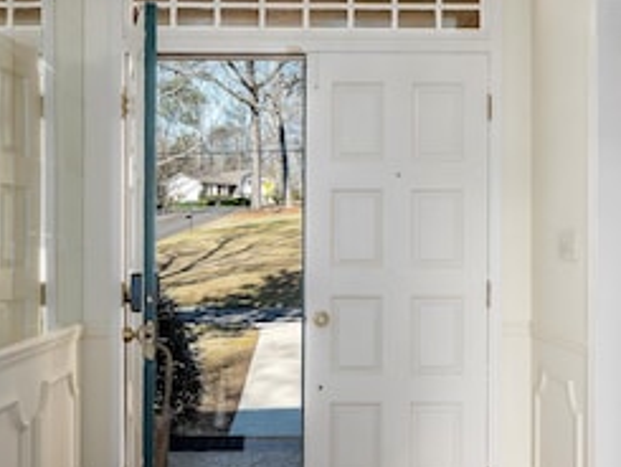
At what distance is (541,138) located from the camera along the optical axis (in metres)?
4.14

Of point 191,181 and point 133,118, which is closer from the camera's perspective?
point 133,118

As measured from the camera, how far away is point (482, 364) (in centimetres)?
428

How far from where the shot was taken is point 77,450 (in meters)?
4.06

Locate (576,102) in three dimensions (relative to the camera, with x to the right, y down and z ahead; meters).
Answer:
(1.01, -0.49, 3.63)

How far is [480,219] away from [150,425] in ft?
5.83

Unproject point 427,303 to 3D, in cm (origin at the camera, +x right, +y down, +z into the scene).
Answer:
(53, 32, 429)

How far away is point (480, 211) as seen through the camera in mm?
4294

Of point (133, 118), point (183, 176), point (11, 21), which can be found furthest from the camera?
point (183, 176)

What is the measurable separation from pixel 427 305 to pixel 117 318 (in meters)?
1.38

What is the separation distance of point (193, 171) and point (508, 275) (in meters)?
2.11

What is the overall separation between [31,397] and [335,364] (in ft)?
4.67

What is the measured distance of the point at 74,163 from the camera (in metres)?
4.09

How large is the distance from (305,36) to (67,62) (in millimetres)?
1049

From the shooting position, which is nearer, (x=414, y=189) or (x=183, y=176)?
(x=414, y=189)

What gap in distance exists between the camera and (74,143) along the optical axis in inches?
160

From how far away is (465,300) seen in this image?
4.29m

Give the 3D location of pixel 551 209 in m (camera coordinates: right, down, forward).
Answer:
(1.00, -0.10, 3.97)

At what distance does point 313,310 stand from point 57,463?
1.27 metres

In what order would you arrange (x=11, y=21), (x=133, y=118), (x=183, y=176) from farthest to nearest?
(x=183, y=176) > (x=133, y=118) > (x=11, y=21)

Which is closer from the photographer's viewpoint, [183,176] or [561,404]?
[561,404]

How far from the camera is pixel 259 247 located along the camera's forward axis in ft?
19.3

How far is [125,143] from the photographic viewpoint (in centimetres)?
410
